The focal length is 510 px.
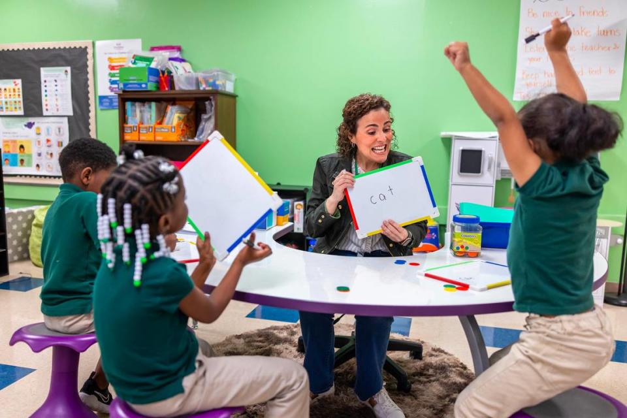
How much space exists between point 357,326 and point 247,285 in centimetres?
63

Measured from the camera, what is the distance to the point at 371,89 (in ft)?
12.3

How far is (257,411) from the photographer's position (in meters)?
1.99

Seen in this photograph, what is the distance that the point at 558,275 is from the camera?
44.4 inches

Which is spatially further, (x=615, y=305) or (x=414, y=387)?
(x=615, y=305)

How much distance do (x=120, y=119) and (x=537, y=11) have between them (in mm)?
3073

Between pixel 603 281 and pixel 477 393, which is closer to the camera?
pixel 477 393

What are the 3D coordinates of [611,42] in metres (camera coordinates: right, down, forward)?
(1.93, -1.08, 3.30)

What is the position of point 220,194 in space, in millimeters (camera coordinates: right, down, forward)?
(-284, -45, 1557)

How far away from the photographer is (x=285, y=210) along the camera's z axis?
8.82 ft

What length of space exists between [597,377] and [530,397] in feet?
4.90

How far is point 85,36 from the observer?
429 cm

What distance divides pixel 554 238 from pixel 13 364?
7.83 ft

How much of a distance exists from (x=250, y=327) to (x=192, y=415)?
5.71 ft

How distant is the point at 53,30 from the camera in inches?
172

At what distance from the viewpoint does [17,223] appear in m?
4.14

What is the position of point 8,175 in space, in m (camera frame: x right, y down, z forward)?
(-2.81, -0.31, 4.71)

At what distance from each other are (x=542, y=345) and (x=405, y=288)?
388 mm

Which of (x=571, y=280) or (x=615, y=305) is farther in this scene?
(x=615, y=305)

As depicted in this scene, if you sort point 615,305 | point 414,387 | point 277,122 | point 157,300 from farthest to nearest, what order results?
1. point 277,122
2. point 615,305
3. point 414,387
4. point 157,300

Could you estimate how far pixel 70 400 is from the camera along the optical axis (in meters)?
1.78

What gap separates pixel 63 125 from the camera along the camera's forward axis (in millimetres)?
4469

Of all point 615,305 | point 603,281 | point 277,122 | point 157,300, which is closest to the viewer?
point 157,300
